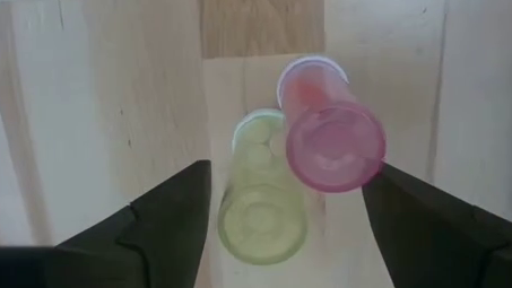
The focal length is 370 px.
Q1. To aim at the pink pill bottle seen at x=330, y=140, where should the TCP go, across and up or down?
A1. right 0.6 cm / up 2.1 cm

Q2. From fingertips to the pale green pill bottle seen at x=261, y=204, what's the distance?
A2. 2.4 cm

